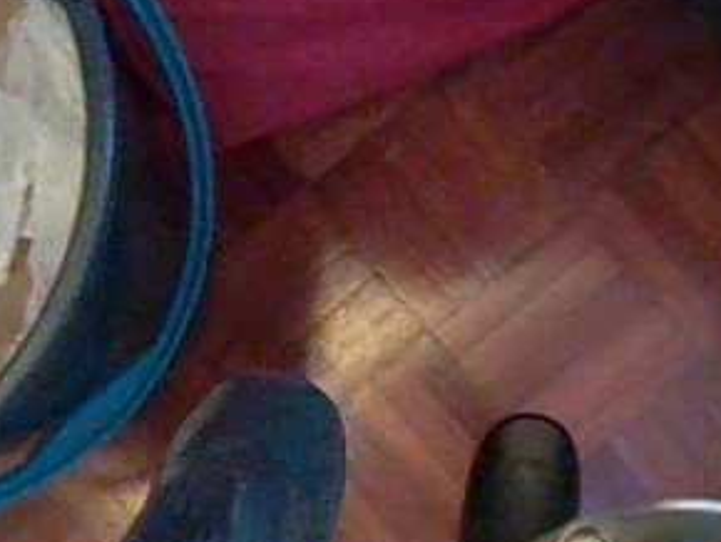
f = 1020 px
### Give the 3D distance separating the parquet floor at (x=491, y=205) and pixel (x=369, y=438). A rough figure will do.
about 0.17 metres

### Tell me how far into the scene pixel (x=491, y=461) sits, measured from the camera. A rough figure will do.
about 0.60 metres

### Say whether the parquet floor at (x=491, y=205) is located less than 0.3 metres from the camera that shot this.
nope

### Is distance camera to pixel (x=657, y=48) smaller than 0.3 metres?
nope

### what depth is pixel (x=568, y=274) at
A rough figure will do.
about 0.62 metres

